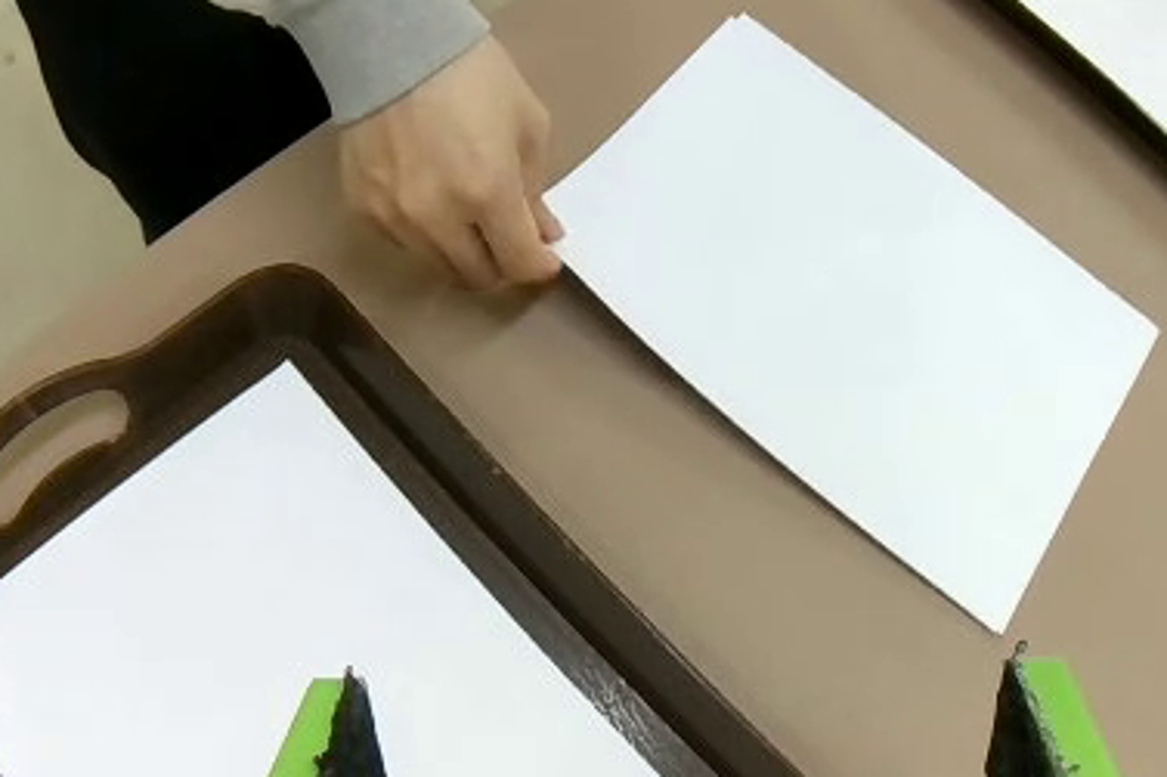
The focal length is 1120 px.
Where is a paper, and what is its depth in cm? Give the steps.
Pixel: (889, 332)
Endpoints: (625, 125), (1080, 484)
Size in pixels = sqrt((1080 - 625)^2 + (484 - 125)^2) = 580 px
Real size: about 29.7 cm
Distance = focal length * real size / size in pixels = 1120 * 29.7 / 580 = 57.4 cm
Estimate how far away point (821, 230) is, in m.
0.57
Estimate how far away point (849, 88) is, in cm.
61.2
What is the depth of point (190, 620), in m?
0.42
